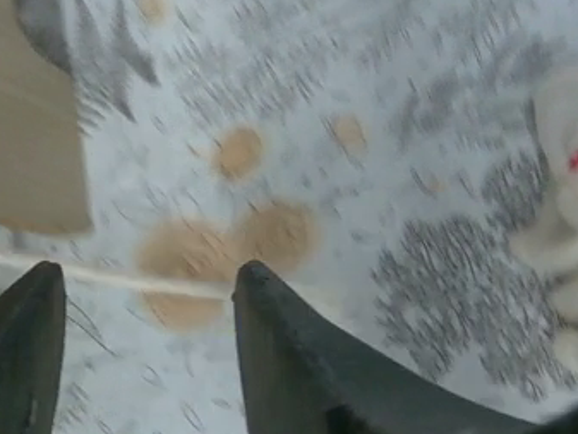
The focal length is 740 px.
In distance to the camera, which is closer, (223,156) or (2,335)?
(2,335)

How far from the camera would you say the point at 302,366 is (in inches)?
3.65

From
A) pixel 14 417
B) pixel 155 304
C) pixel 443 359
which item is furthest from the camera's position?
pixel 155 304

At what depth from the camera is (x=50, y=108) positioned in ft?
0.999

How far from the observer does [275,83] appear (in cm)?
31.1

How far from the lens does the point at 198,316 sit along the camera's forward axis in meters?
0.306

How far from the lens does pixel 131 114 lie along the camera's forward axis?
32.4cm

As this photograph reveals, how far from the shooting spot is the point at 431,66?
0.979 ft

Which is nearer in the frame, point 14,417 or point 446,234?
point 14,417

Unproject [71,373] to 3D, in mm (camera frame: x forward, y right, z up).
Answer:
(315, -95, -68)

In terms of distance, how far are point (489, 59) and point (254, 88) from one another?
91 mm

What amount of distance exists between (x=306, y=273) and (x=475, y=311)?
0.063 metres

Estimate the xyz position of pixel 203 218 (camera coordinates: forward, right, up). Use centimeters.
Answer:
(31.1, -3.7, -0.1)

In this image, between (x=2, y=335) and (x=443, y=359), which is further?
(x=443, y=359)

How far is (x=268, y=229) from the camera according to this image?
11.98 inches

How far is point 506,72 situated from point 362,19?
0.059 meters

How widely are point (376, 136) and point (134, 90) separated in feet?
0.355

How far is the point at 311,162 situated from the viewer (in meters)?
0.304

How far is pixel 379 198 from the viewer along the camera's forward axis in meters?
0.296

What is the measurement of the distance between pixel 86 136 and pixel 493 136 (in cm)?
17.0

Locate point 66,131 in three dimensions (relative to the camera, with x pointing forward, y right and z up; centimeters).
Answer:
(31.5, -9.8, 3.8)

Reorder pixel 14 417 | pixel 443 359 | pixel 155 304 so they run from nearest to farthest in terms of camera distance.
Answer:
1. pixel 14 417
2. pixel 443 359
3. pixel 155 304
